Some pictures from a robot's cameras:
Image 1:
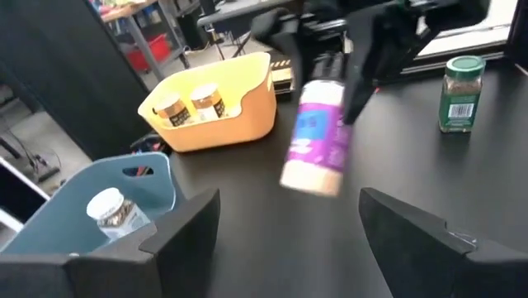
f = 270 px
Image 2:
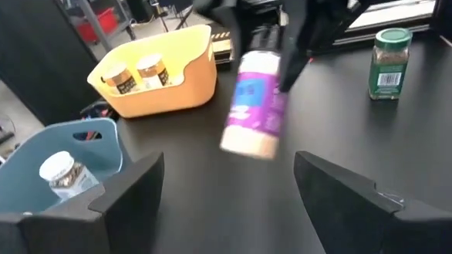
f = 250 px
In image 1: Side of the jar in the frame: right.
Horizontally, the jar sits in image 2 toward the right.
